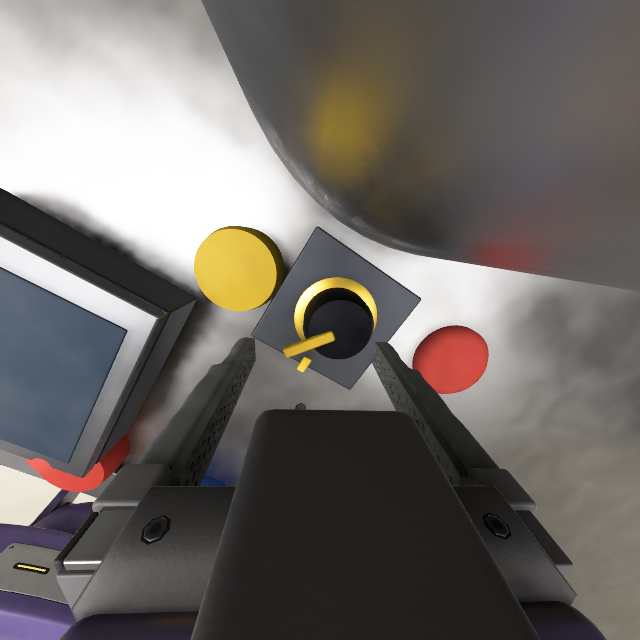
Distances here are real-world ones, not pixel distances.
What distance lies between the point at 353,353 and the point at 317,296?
0.053m

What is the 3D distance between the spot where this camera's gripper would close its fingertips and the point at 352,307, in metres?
0.042

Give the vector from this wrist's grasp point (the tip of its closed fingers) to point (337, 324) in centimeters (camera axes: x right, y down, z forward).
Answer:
(1.6, -1.8, 1.2)

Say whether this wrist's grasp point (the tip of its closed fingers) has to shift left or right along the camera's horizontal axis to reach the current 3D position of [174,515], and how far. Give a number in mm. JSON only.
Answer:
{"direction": "left", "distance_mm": 26}

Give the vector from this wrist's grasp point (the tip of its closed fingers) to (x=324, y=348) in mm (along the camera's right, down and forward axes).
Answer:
(7, 1, 19)

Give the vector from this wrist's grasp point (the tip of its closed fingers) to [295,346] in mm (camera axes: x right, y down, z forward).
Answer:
(-15, -2, 13)

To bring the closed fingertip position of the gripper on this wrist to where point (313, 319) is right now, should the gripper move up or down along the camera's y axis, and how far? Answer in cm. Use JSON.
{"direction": "up", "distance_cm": 2.2}

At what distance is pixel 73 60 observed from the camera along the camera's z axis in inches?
6.91

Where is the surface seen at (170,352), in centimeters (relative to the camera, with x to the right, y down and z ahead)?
(-15.4, 3.3, 25.1)

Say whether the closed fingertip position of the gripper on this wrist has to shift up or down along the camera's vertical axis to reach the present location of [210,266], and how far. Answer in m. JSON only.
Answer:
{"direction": "up", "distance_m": 0.063}

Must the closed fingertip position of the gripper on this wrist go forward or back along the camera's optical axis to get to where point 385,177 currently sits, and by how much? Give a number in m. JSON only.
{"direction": "back", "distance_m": 0.096}

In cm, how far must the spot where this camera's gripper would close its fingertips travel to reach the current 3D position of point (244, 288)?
7.8

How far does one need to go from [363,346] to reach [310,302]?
0.054 metres

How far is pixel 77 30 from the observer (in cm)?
17.1

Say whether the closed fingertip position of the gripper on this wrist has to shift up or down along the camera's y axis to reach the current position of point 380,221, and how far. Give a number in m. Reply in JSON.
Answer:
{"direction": "up", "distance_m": 0.072}

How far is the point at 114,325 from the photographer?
172mm

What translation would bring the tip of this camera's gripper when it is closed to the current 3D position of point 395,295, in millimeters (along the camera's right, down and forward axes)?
(68, -42, 43)

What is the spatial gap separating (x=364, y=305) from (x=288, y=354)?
6.8cm

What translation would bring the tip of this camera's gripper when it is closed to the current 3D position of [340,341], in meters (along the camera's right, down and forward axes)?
(0.019, -0.005, 0.016)

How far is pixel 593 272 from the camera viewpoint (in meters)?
0.063
